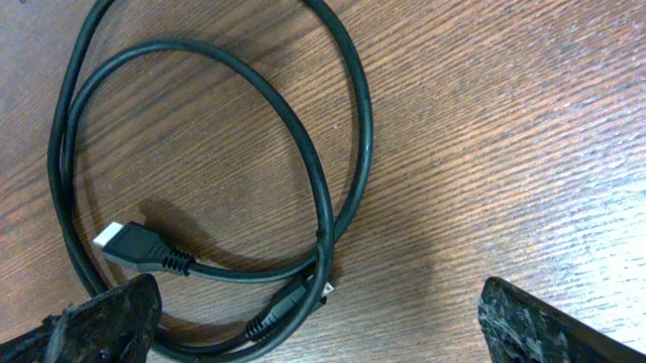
the plug @ [135, 248] distance from lens	6.3 inches.
gripper opening for the plug @ [135, 248]	0.7 inches.
